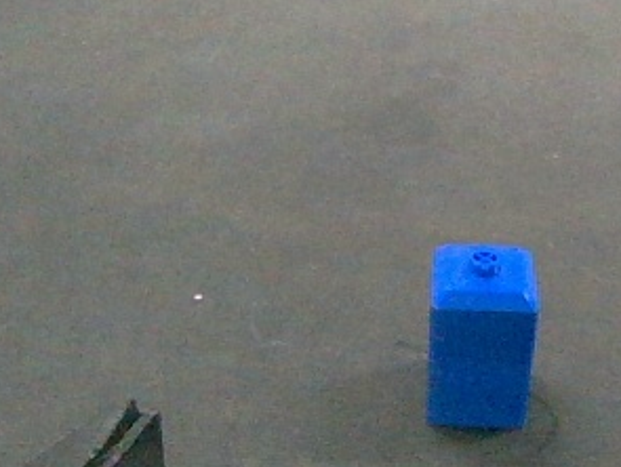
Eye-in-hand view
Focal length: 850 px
Give me the depth of the small bright-blue rectangular block at pixel (481, 335). I need it in meters. Digits only. 0.350
From the camera, how far is the spot at pixel (207, 287) in meters? Digits only. 0.483
Which one's nearer, the spot at pixel (1, 398) or the dark grey carpeted floor at pixel (386, 74)? spot at pixel (1, 398)
Looking at this photo, would you say the spot at pixel (57, 367) is nearer to the camera than the spot at pixel (609, 447)? No.
So how far away from us is the spot at pixel (85, 123) in this picture in meters? Digits only. 0.678
